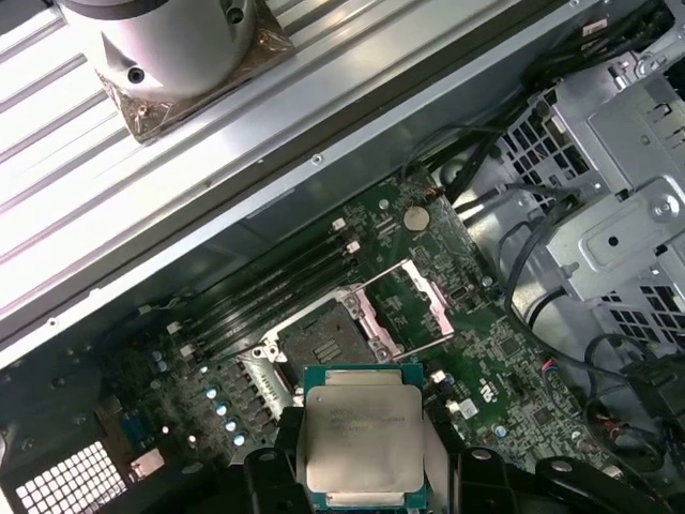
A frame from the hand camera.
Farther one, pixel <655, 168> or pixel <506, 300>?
Pixel <506, 300>
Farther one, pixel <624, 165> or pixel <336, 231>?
Pixel <336, 231>
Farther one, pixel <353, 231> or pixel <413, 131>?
Pixel <353, 231>
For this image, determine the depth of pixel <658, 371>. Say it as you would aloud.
Twenty-six centimetres
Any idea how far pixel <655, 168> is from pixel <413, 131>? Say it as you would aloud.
Fifteen centimetres
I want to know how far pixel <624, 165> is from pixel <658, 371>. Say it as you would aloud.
Thirteen centimetres
